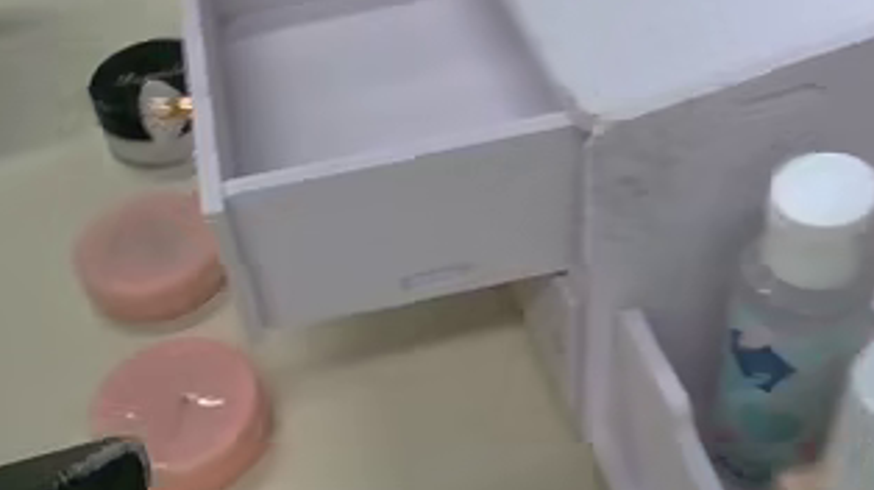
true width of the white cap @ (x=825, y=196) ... 0.019 m
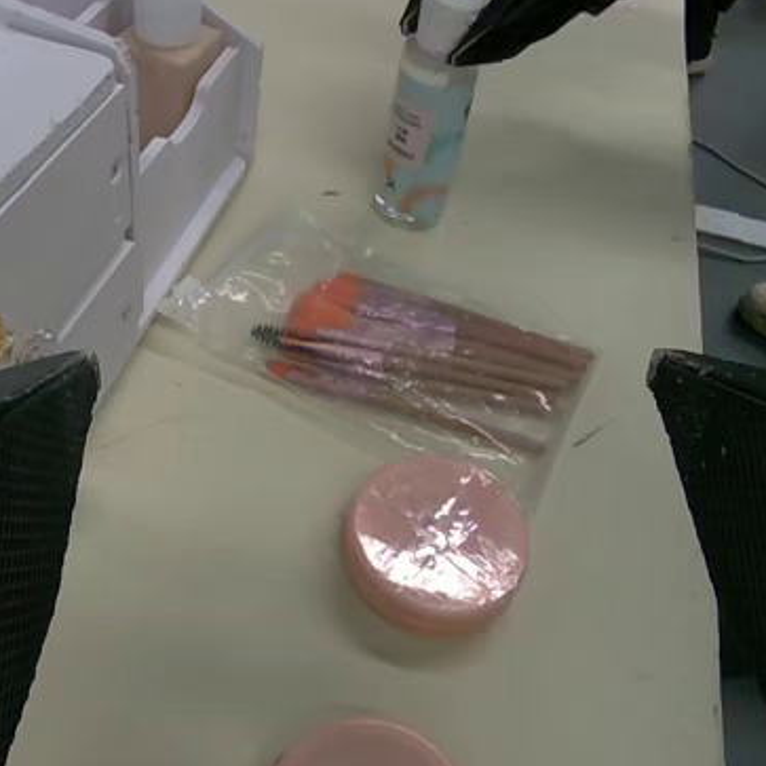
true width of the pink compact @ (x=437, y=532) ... 0.053 m
